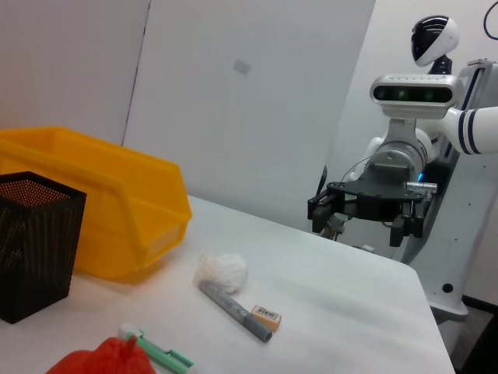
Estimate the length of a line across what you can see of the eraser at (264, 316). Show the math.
Physical span ~ 3.2 cm
Opposite edges: (251, 310), (279, 324)
Span in pixels = sqrt((279 - 251)**2 + (324 - 310)**2) = 31 px
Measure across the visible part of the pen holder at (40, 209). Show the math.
Physical span ~ 12.3 cm
Opposite edges: (42, 177), (42, 308)
Span in pixels = 308 - 177 = 131 px
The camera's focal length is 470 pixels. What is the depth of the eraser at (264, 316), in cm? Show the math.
Distance from the camera = focal length * physical span / span in pixels = 470 * 3.2 / 31 = 48.5 cm
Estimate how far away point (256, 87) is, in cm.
89.6
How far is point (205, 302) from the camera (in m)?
0.531
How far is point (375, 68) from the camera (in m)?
2.492
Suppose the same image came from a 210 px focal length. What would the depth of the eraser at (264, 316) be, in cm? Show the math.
Distance from the camera = focal length * physical span / span in pixels = 210 * 3.2 / 31 = 21.7 cm
